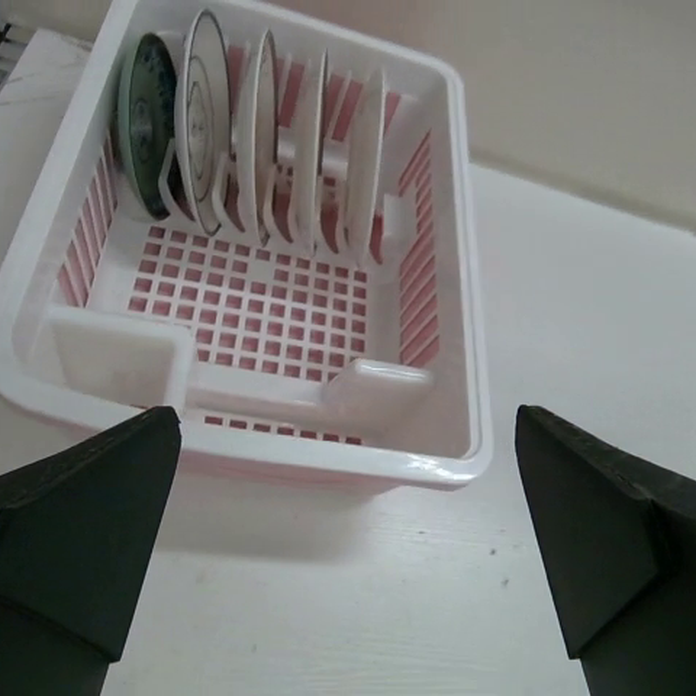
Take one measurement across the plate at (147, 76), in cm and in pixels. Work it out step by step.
Actual size ≈ 13.3 cm
Edges: (143, 203), (148, 33)
Size in the image = √((148 - 143)² + (203 - 33)²) = 170 px
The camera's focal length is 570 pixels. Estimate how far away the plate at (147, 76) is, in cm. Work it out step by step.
Distance from the camera = focal length · actual size / size in the image = 570 · 13.3 / 170 = 44.6 cm
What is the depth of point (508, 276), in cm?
66.4
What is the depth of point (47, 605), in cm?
9.0
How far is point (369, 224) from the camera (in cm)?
46.4
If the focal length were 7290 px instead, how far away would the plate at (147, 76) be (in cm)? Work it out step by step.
Distance from the camera = focal length · actual size / size in the image = 7290 · 13.3 / 170 = 570.3 cm
